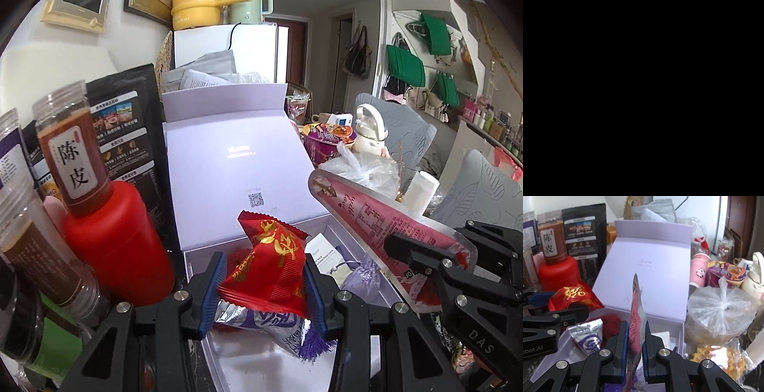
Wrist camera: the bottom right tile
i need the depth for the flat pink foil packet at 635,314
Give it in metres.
0.108 m
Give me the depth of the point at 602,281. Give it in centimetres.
33.4 cm
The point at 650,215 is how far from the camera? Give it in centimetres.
45.6 cm
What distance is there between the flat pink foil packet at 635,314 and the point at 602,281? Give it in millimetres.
249 mm
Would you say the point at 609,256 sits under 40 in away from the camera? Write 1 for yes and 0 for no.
1
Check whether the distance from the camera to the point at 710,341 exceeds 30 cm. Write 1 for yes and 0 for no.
0
